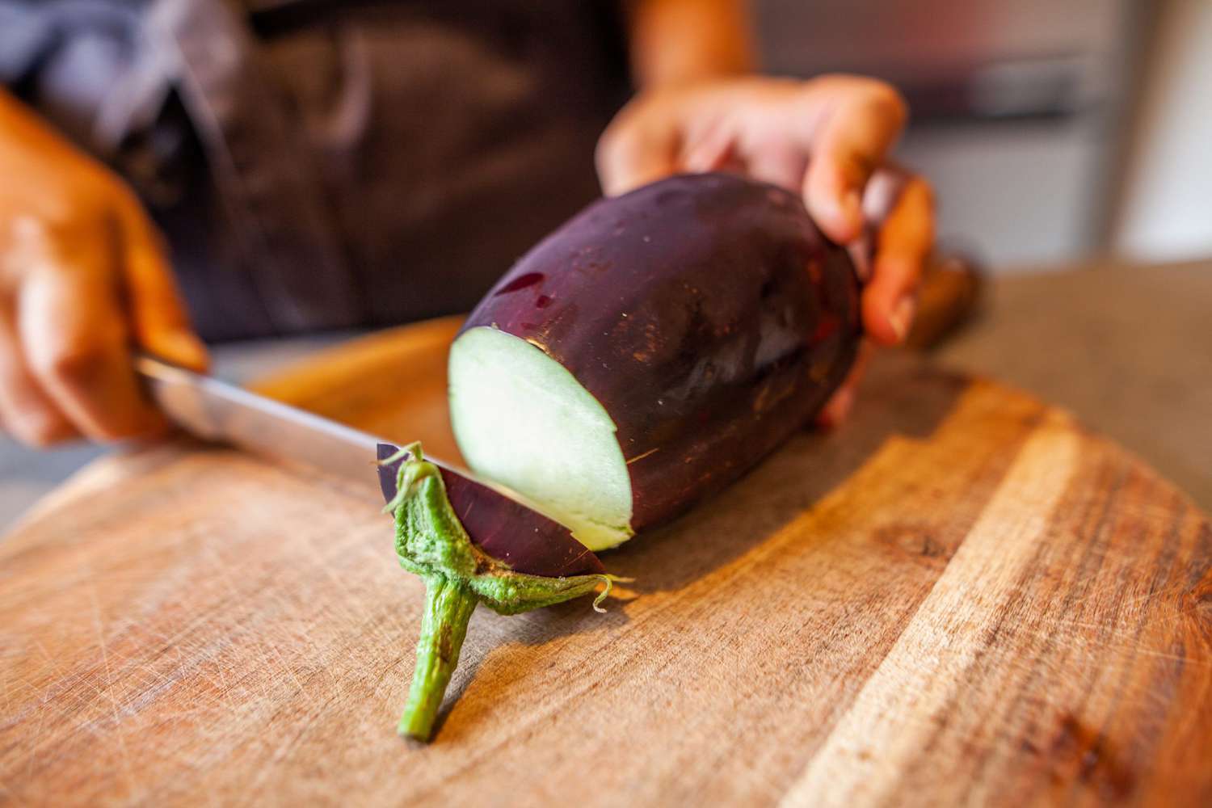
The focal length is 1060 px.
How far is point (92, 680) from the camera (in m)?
0.285
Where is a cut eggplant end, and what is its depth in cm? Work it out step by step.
Pixel: (540, 435)
Opposite edges: (457, 341), (629, 536)
Apparent size = √((629 − 457)² + (536 − 341)²) = 260 px
Real size ≈ 7.2 cm
Depth = focal length × real size / apparent size = 1060 × 7.2 / 260 = 29.4 cm
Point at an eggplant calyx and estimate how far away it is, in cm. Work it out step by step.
Pixel: (457, 584)
Opposite edges: (416, 443), (428, 737)
Apparent size = √((428 − 416)² + (737 − 443)²) = 294 px
Real size ≈ 7.5 cm
Depth = focal length × real size / apparent size = 1060 × 7.5 / 294 = 27.0 cm
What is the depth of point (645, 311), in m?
0.287
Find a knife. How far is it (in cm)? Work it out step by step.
Pixel: (360, 464)
Opposite edges: (135, 366), (603, 570)
Apparent size = √((603 − 135)² + (570 − 366)²) = 511 px
Real size ≈ 16.1 cm
Depth = focal length × real size / apparent size = 1060 × 16.1 / 511 = 33.4 cm
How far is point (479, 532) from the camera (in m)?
0.272
